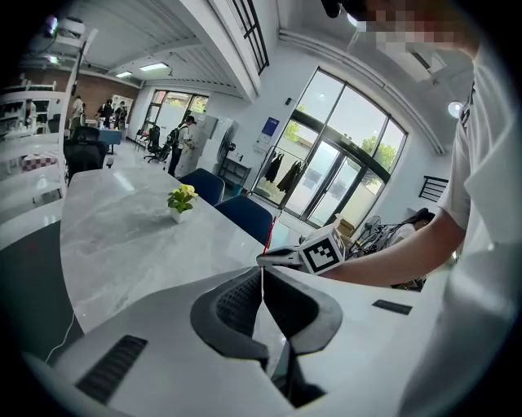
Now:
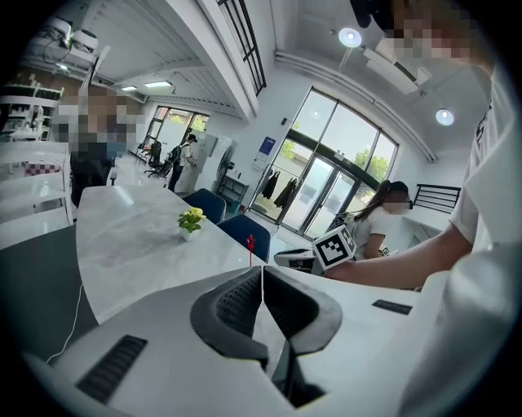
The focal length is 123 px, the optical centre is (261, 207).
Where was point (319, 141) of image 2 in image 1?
[325, 123]
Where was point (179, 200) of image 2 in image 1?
[173, 181]
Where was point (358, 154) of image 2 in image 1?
[365, 140]
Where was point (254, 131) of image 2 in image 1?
[257, 111]
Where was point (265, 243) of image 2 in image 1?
[267, 226]
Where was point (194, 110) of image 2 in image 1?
[193, 91]
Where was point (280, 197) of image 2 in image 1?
[283, 181]
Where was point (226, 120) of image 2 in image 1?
[227, 101]
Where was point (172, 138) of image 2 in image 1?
[171, 122]
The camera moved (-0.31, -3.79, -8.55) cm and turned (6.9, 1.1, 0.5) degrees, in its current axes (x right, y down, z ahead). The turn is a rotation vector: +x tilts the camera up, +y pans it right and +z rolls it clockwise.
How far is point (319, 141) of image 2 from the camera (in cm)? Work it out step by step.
Match in image 1: (325, 123)
Lens distortion: too large to triangulate
Estimated depth ≈ 344.0 cm
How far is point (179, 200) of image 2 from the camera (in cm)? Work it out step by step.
Match in image 1: (173, 181)
Lens distortion: too large to triangulate
Estimated depth ≈ 85.2 cm
